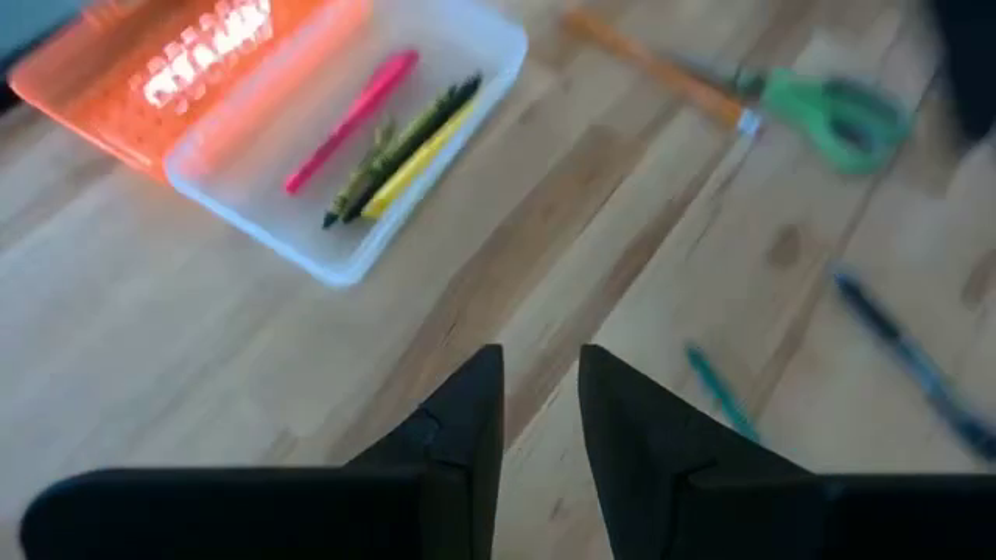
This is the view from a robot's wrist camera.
- What is the remaining forward travel for the fingers to reach the black pen? I need it in millimetres.
- about 143 millimetres
- What is the fingertip distance to the teal pencil? I need it in millimetres.
- about 214 millimetres
- Relative to the gripper, is the black pen on the left?
- no
- In the camera on the hand, the black pen is how much up or down from the gripper center line? I need it in millimetres.
- 117 millimetres down
